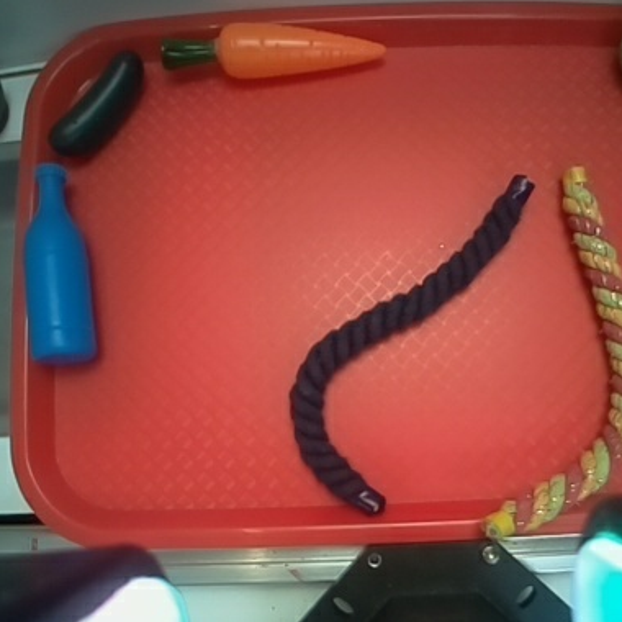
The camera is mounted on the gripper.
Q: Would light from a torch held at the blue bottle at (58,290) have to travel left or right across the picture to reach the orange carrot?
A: right
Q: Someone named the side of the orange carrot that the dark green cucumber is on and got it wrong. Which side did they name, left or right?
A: right
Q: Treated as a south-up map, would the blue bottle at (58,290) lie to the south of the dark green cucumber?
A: no
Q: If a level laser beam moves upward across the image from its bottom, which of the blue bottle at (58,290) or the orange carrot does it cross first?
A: the blue bottle
